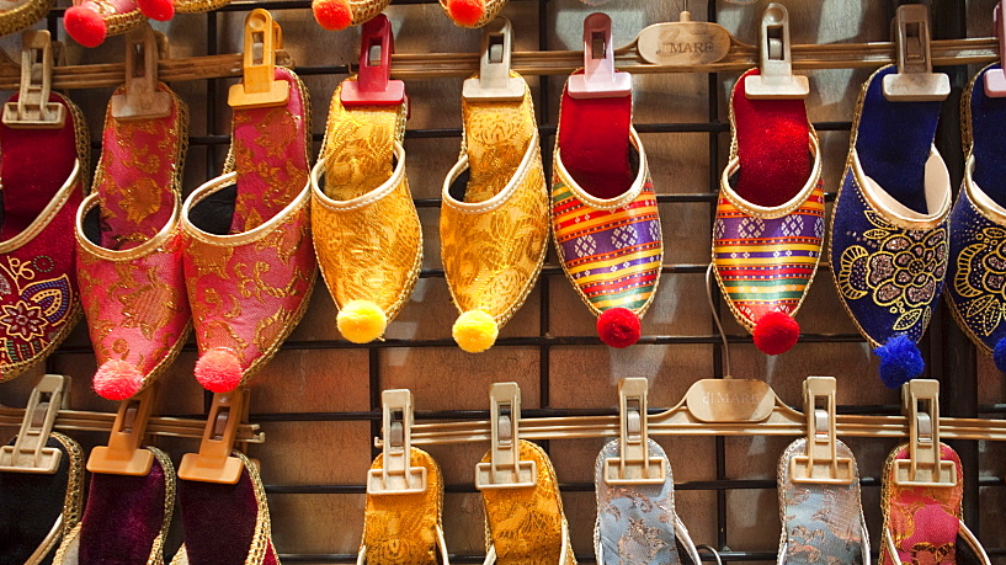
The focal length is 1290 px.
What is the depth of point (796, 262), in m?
0.900
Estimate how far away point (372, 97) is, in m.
0.931
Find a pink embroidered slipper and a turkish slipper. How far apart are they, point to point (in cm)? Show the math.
Pink embroidered slipper: pixel (251, 223), depth ≈ 93.1 cm
Turkish slipper: pixel (134, 248), depth ≈ 91.8 cm
Gap in the image plane ≈ 8.2 cm
Depth gap = 93.1 - 91.8 = 1.3 cm
Straight-line distance = √(gap in the image plane² + depth gap²) = √(8.2² + 1.3²) = 8.3 cm
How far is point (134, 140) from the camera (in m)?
0.954
